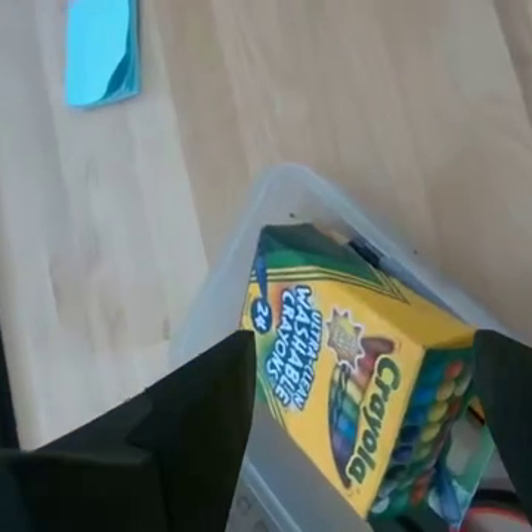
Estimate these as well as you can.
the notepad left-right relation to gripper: Left
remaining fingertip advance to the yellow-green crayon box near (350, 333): 2 inches
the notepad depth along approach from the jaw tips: 10 inches
